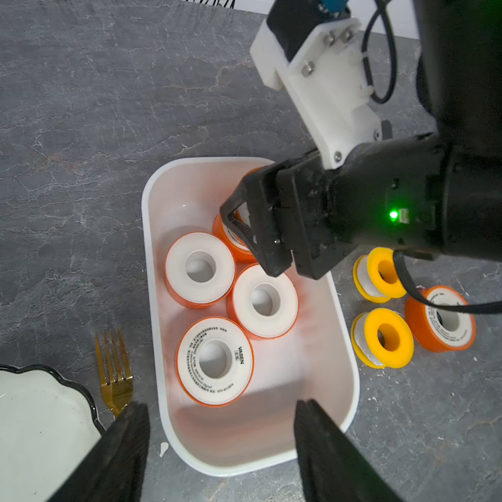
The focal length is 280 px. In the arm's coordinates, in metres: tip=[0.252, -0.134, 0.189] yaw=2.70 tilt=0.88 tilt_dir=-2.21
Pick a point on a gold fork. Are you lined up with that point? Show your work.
Gold fork: at (114, 369)
Going straight down, the gripper lands at: (175, 388)
Gap right in the image ≈ -0.056 m
Gap up in the image ≈ 0.016 m
Image right, in the arm's axes = (cos(yaw), sin(yaw)) = (cos(2.70), sin(2.70)) = (-0.904, 0.427)
Image up, in the arm's axes = (-sin(yaw), cos(yaw)) = (-0.427, -0.904)
Move = gap right × image right + gap up × image up = -0.056 × (-0.904, 0.427) + 0.016 × (-0.427, -0.904) = (0.044, -0.038) m
Goal = tip + move = (0.252, -0.134) + (0.044, -0.038) = (0.296, -0.172) m
Distance to move = √(0.044² + (-0.038)²) = 0.058 m
Lined up (within 0.02 m)? 0.058 ≥ 0.02, so no
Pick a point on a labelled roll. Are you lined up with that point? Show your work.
Labelled roll: at (215, 360)
Going straight down, the gripper lands at: (175, 388)
Gap right in the image ≈ 0.033 m
Gap up in the image ≈ 0.022 m
Image right, in the arm's axes = (cos(yaw), sin(yaw)) = (cos(2.70), sin(2.70)) = (-0.904, 0.427)
Image up, in the arm's axes = (-sin(yaw), cos(yaw)) = (-0.427, -0.904)
Move = gap right × image right + gap up × image up = 0.033 × (-0.904, 0.427) + 0.022 × (-0.427, -0.904) = (-0.039, -0.006) m
Goal = tip + move = (0.252, -0.134) + (-0.039, -0.006) = (0.213, -0.140) m
Distance to move = √((-0.039)² + (-0.006)²) = 0.039 m
Lined up (within 0.02 m)? 0.039 ≥ 0.02, so no
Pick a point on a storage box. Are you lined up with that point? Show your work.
Storage box: at (153, 268)
Going straight down, the gripper lands at: (175, 388)
Gap right in the image ≈ -0.029 m
Gap up in the image ≈ 0.086 m
Image right, in the arm's axes = (cos(yaw), sin(yaw)) = (cos(2.70), sin(2.70)) = (-0.904, 0.427)
Image up, in the arm's axes = (-sin(yaw), cos(yaw)) = (-0.427, -0.904)
Move = gap right × image right + gap up × image up = -0.029 × (-0.904, 0.427) + 0.086 × (-0.427, -0.904) = (-0.011, -0.090) m
Goal = tip + move = (0.252, -0.134) + (-0.011, -0.090) = (0.241, -0.224) m
Distance to move = √((-0.011)² + (-0.090)²) = 0.091 m
Lined up (within 0.02 m)? 0.091 ≥ 0.02, so no
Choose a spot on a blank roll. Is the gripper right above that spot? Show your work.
Blank roll: at (200, 270)
Going straight down, the gripper lands at: (175, 388)
Gap right in the image ≈ 0.018 m
Gap up in the image ≈ 0.102 m
Image right, in the arm's axes = (cos(yaw), sin(yaw)) = (cos(2.70), sin(2.70)) = (-0.904, 0.427)
Image up, in the arm's axes = (-sin(yaw), cos(yaw)) = (-0.427, -0.904)
Move = gap right × image right + gap up × image up = 0.018 × (-0.904, 0.427) + 0.102 × (-0.427, -0.904) = (-0.060, -0.085) m
Goal = tip + move = (0.252, -0.134) + (-0.060, -0.085) = (0.192, -0.219) m
Distance to move = √((-0.060)² + (-0.085)²) = 0.104 m
Lined up (within 0.02 m)? 0.104 ≥ 0.02, so no
